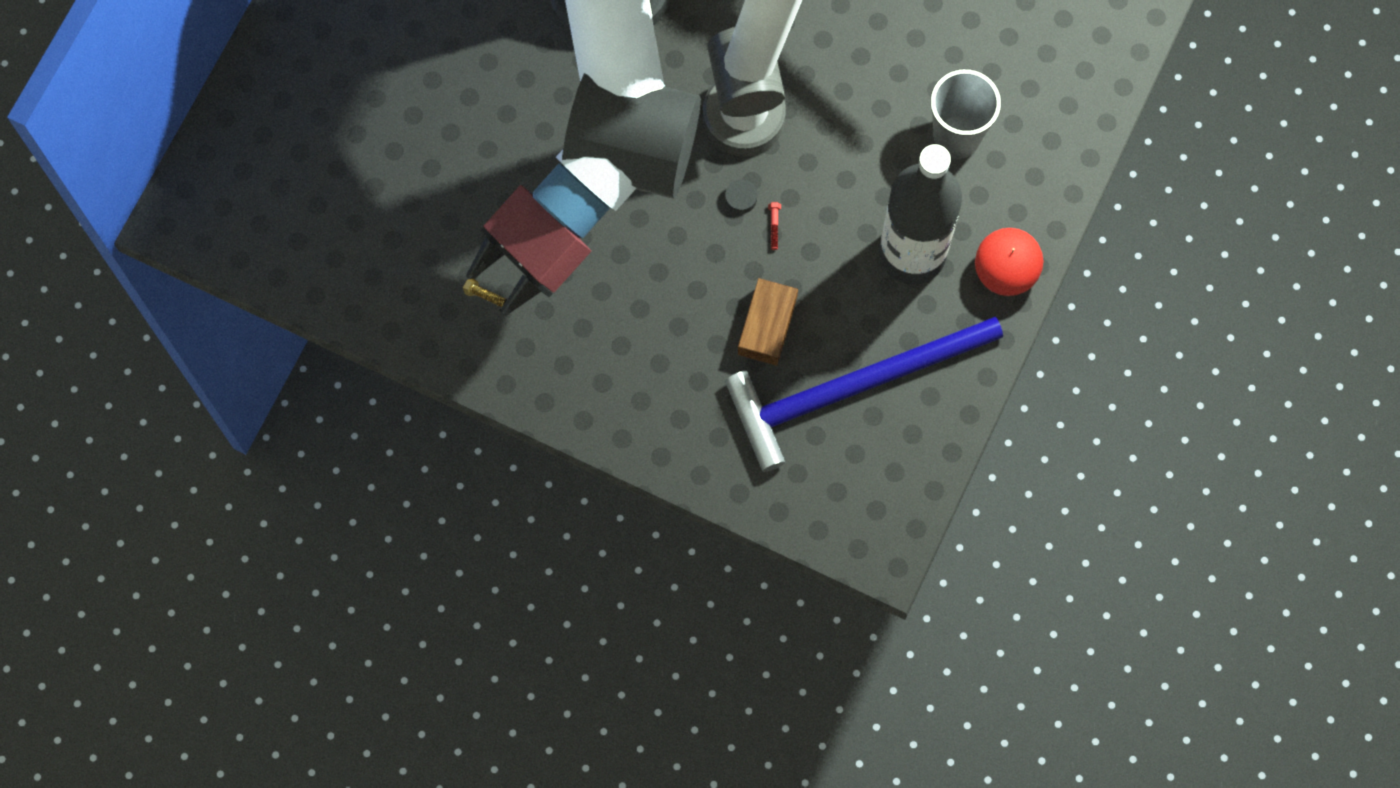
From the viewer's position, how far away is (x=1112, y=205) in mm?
4032

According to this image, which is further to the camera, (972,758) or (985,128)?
(972,758)

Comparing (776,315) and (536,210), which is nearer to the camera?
(536,210)

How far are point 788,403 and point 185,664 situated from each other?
1282mm

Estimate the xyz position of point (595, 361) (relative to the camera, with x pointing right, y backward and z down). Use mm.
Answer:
(-116, -2990, -36)

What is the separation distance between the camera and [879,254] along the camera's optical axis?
3.02m

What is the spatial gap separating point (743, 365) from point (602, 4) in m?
0.47

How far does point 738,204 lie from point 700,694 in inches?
40.83

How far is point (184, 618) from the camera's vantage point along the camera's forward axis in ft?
12.69

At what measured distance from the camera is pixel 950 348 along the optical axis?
9.740ft

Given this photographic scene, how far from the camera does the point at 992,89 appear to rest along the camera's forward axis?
296.3 centimetres

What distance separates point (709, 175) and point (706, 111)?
0.07m

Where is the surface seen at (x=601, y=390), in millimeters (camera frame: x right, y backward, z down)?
(-109, -2982, -4)

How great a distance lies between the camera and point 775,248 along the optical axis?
301.7 centimetres

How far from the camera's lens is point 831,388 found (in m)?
2.96

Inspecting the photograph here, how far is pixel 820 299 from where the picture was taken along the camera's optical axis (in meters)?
3.01

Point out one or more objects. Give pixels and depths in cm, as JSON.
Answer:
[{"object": "cup", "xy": [963, 111], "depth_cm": 304.9}, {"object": "block", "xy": [767, 321], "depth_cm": 296.7}]

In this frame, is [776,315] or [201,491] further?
[201,491]
